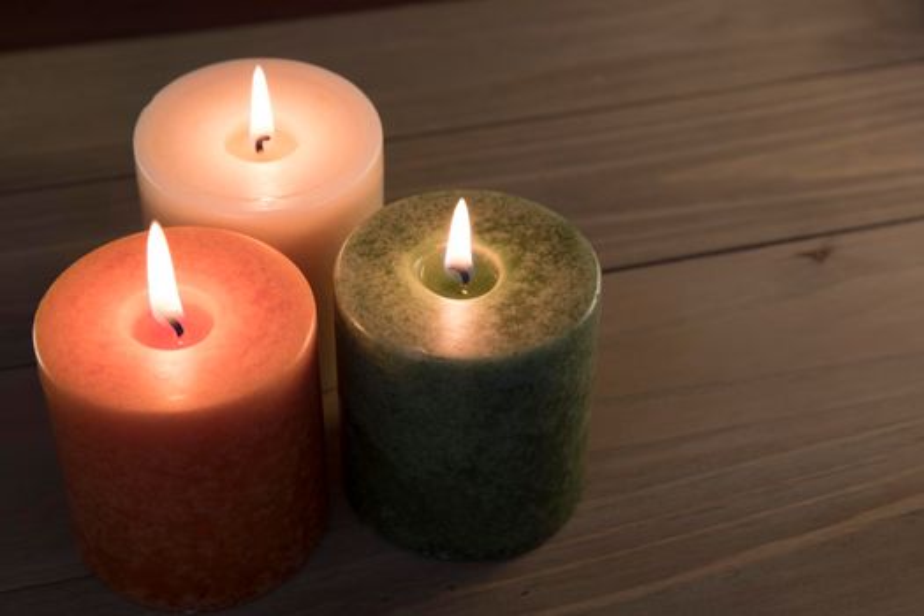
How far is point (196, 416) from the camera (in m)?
0.67
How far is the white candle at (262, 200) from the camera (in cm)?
73.3
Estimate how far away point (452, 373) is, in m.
0.69
